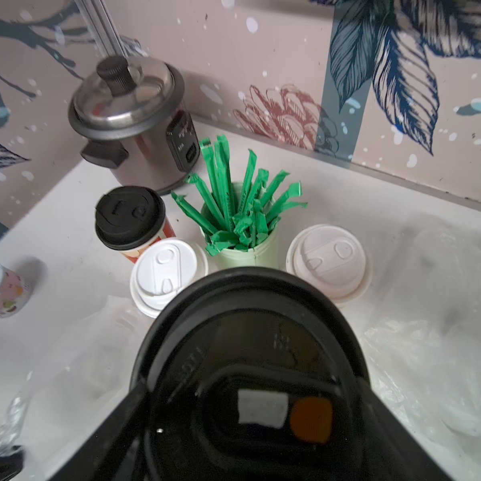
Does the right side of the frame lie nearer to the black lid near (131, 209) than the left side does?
No

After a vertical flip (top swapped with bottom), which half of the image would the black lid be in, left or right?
Left

